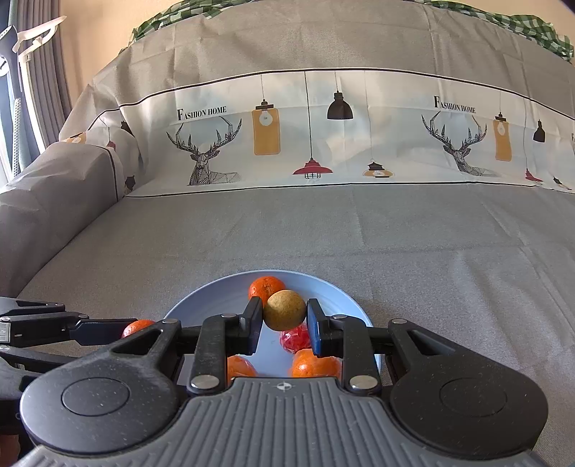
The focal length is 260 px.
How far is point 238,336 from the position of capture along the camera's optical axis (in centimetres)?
9.5

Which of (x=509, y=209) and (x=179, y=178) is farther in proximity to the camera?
(x=179, y=178)

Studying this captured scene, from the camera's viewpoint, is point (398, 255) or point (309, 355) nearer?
point (309, 355)

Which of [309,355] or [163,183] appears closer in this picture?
[309,355]

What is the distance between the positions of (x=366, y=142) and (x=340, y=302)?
0.438 metres

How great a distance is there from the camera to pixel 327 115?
1.806 feet

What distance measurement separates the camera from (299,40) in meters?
0.491

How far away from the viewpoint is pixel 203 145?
1.996ft

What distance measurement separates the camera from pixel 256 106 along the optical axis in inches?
22.10

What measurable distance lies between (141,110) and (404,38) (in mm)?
678

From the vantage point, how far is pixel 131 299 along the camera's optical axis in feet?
0.980

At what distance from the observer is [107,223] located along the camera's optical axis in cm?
45.9

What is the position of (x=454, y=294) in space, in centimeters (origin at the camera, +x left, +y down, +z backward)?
(-19.2, 6.1, -25.6)

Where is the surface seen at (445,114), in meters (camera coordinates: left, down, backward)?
(-0.384, -0.300, -0.510)

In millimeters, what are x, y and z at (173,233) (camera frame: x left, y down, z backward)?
(183, -12, -418)

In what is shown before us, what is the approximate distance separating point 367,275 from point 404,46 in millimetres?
554

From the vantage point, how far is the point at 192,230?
419mm

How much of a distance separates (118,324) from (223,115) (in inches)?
21.64

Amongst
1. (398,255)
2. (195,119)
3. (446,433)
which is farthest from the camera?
(195,119)

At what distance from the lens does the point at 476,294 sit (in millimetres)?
249

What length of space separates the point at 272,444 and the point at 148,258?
387 millimetres

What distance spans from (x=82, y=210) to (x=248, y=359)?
44.0 cm

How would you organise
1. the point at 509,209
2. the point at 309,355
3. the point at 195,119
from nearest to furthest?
the point at 309,355
the point at 509,209
the point at 195,119
